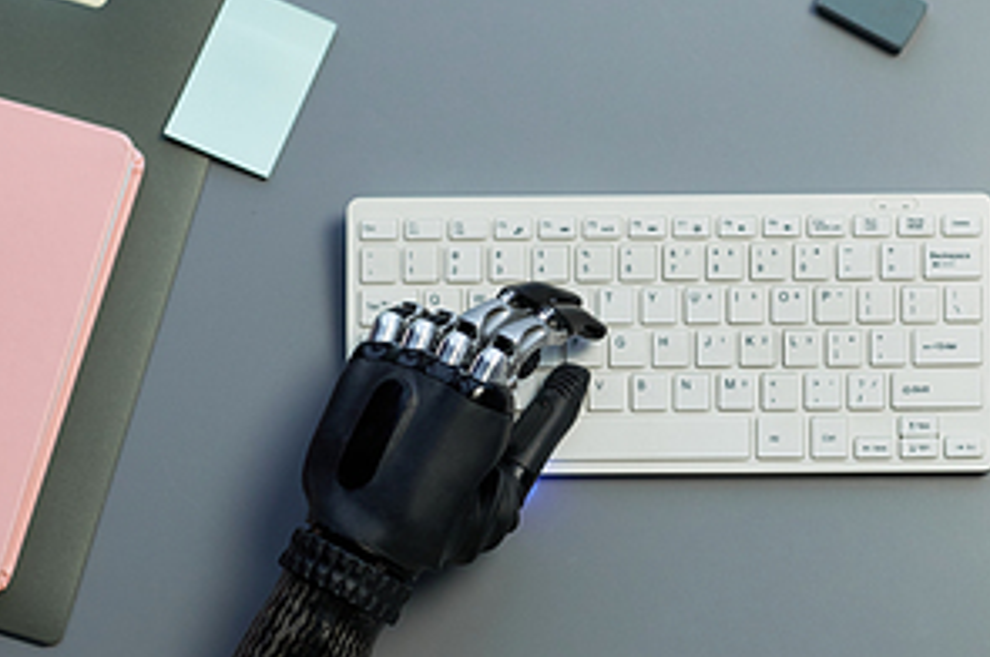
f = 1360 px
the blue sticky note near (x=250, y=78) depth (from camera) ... 61.8 cm
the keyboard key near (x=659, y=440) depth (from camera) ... 59.0 cm
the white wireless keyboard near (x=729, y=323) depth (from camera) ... 59.4 cm
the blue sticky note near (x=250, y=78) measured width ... 5.1 cm
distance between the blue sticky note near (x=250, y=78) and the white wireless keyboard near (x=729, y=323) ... 24.4 cm
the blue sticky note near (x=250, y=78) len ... 7.6 cm
